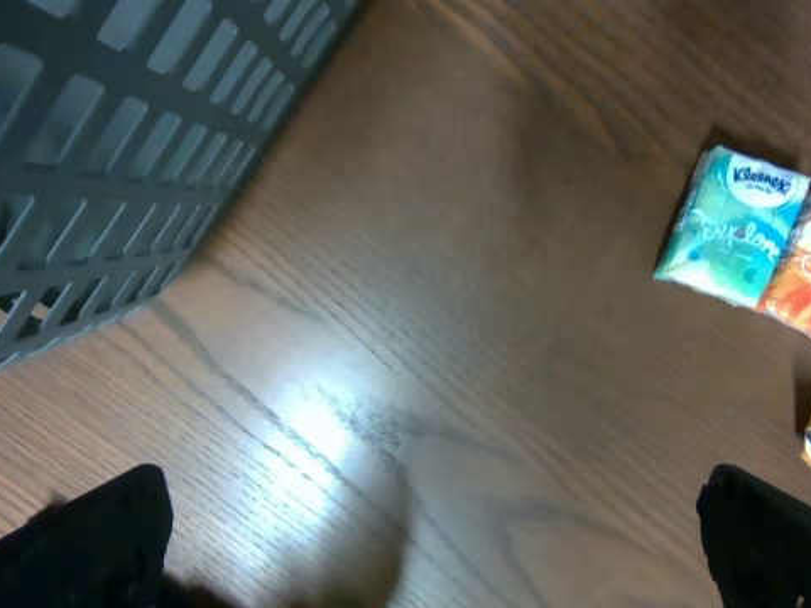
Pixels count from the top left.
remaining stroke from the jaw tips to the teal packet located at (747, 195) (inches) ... 8
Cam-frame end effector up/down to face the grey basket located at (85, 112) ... up
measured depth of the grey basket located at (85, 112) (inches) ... 6
